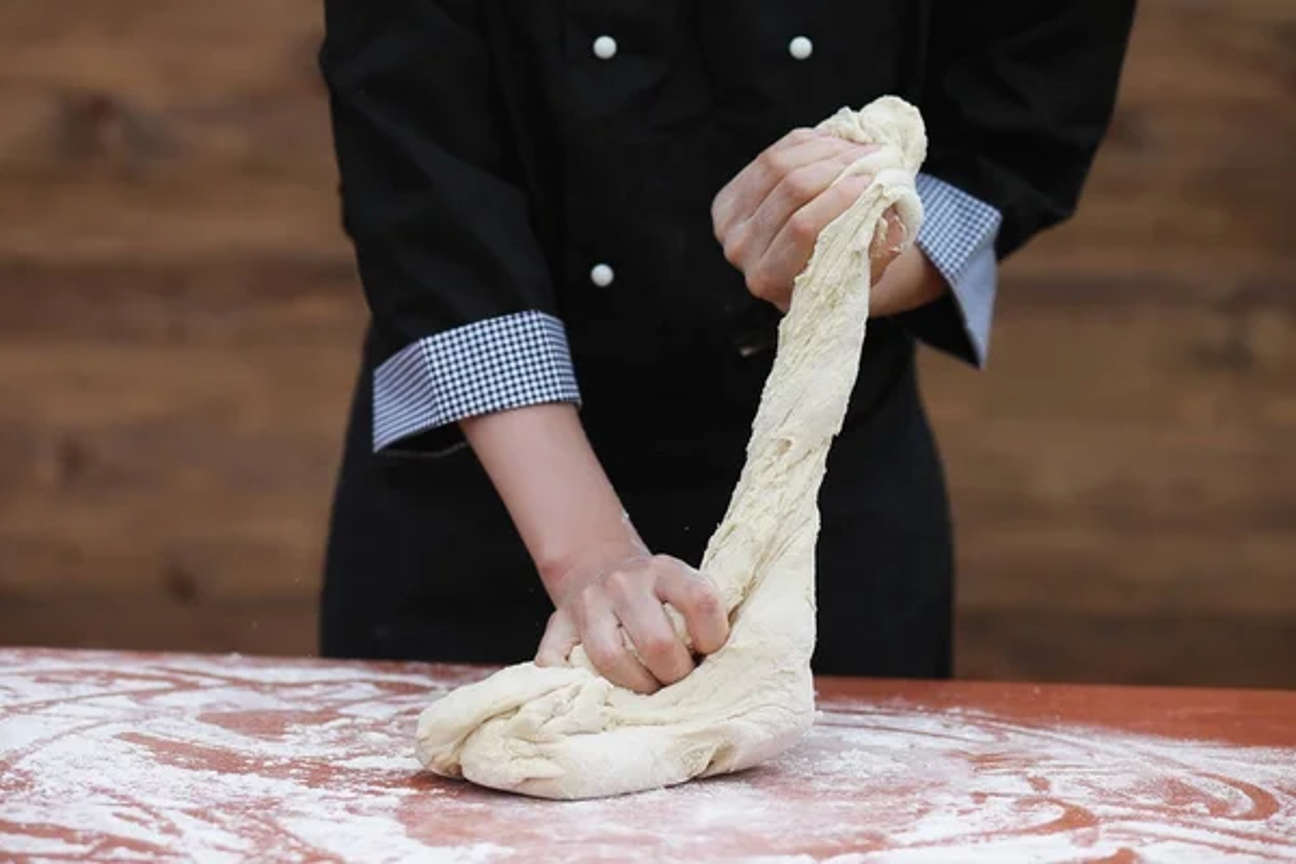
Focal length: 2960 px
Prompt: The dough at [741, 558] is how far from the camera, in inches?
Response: 65.2

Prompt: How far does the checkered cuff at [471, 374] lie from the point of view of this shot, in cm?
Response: 176.9

